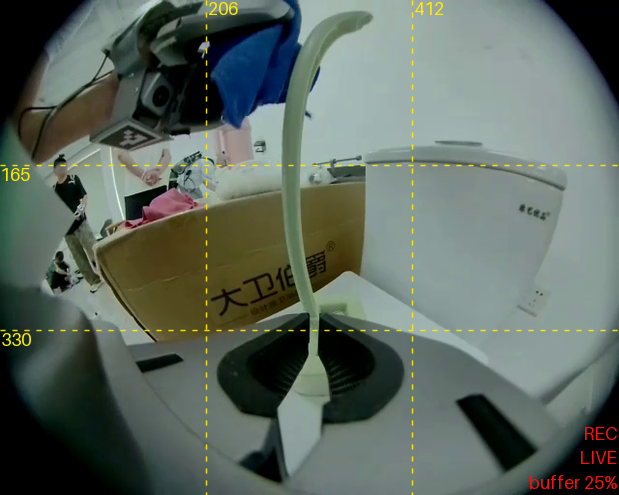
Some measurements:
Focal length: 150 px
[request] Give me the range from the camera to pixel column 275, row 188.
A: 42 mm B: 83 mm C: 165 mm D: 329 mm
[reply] D
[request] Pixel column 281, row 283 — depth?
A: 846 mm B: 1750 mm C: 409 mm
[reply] C
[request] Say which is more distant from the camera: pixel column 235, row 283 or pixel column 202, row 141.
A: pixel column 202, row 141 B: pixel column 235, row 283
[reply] A
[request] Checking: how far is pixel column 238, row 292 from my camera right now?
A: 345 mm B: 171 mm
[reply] A
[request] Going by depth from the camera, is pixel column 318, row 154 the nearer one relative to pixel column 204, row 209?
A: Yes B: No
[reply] B
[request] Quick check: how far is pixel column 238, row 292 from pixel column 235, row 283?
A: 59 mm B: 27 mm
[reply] B
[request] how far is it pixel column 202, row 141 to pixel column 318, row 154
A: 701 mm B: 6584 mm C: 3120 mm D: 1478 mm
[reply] C
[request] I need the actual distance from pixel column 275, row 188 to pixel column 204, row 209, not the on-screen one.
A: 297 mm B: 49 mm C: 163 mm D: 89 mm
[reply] C
